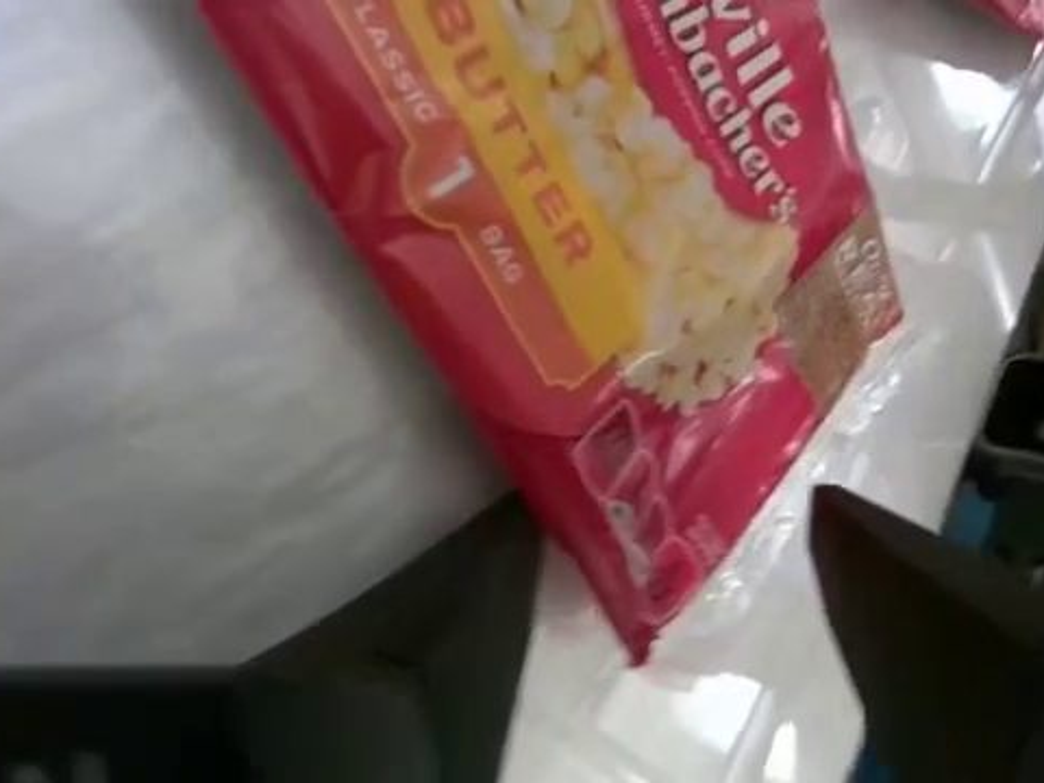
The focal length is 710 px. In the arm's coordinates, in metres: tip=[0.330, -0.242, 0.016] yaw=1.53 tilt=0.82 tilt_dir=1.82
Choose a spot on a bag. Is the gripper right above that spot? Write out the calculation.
Bag: at (577, 155)
Going straight down, the gripper lands at: (669, 521)
Offset right in the image ≈ -0.022 m
Offset up in the image ≈ 0.051 m
Image right, in the arm's axes = (cos(yaw), sin(yaw)) = (cos(1.53), sin(1.53)) = (0.041, 0.999)
Image up, in the arm's axes = (-sin(yaw), cos(yaw)) = (-0.999, 0.041)
Move = offset right × image right + offset up × image up = -0.022 × (0.041, 0.999) + 0.051 × (-0.999, 0.041) = (-0.052, -0.020) m
Target = tip + move = (0.330, -0.242) + (-0.052, -0.020) = (0.278, -0.262) m
Distance to move = √((-0.052)² + (-0.020)²) = 0.056 m
Lined up (within 0.02 m)? 0.056 ≥ 0.02, so no
